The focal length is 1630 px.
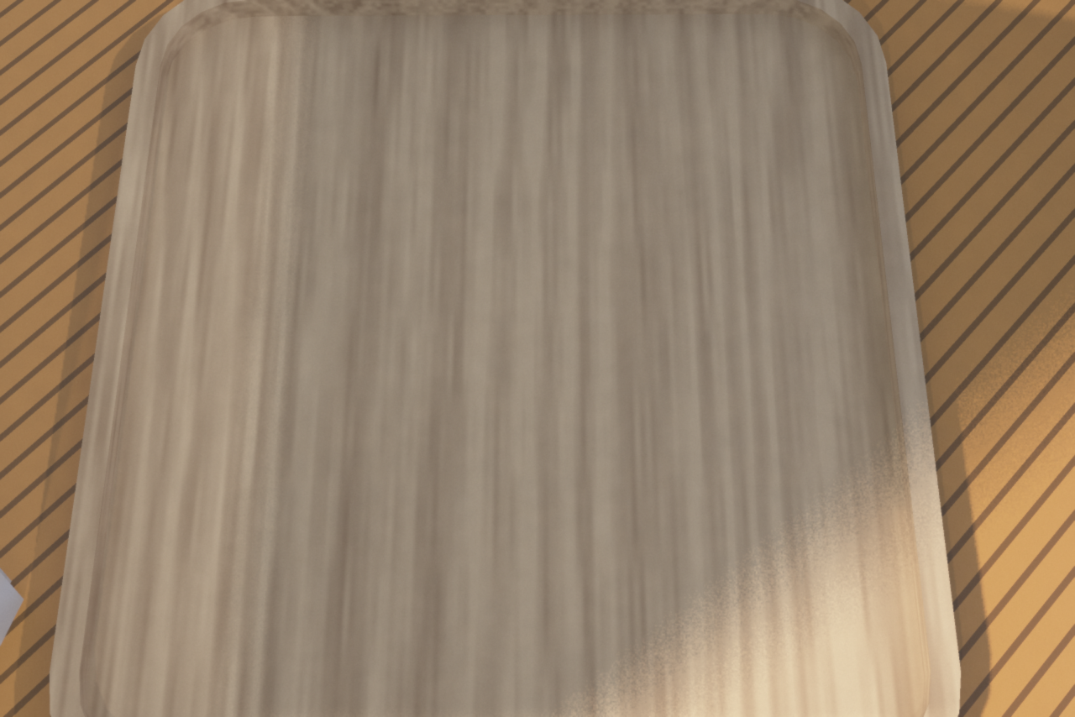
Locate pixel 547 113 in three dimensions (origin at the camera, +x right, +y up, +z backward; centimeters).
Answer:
(0.3, 7.4, -49.4)

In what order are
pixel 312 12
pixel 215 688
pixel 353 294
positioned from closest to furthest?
pixel 215 688
pixel 353 294
pixel 312 12

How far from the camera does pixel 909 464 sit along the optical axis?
16.96 inches

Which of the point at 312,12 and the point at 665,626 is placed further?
the point at 312,12

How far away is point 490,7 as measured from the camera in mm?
508

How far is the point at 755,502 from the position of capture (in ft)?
1.427

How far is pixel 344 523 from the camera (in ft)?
1.421

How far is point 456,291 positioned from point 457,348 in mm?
18

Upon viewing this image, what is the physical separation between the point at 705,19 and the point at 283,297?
0.524 ft

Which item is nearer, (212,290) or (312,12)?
(212,290)

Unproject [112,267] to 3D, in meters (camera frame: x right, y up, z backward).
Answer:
(-0.120, 0.026, -0.461)

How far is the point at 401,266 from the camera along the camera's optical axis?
1.540ft

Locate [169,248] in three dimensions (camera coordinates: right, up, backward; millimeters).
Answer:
(-107, 32, -473)

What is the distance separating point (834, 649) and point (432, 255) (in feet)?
0.519

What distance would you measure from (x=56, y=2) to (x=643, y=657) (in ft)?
0.922

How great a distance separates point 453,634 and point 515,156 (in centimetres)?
14.9

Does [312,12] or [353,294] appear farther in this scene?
[312,12]

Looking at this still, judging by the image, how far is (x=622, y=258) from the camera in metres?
0.470

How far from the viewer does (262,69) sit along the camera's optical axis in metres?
0.503

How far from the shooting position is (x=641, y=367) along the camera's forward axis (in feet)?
1.489

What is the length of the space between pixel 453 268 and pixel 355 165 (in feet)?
0.153

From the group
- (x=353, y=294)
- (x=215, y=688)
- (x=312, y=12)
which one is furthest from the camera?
(x=312, y=12)

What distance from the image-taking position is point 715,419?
17.57 inches
